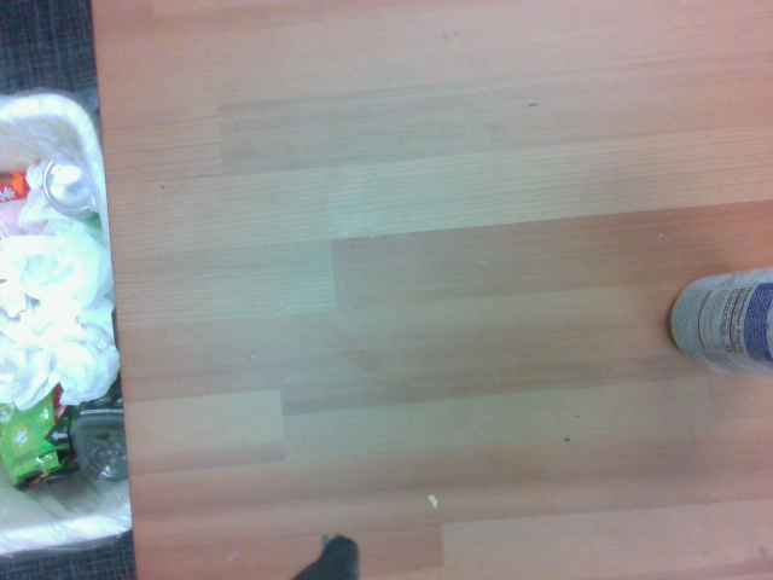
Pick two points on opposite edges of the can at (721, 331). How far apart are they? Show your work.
True size: about 5.0 cm
Opposite edges: (721, 274), (721, 371)
Size in the image = 371 - 274 = 97 px
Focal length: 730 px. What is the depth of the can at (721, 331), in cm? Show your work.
Depth = focal length * true size / size in the image = 730 * 5.0 / 97 = 37.6 cm
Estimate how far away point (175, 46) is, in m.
0.444
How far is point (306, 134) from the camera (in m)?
0.442
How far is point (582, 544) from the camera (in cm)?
43.2
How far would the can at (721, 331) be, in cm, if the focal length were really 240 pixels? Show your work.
Depth = focal length * true size / size in the image = 240 * 5.0 / 97 = 12.4 cm
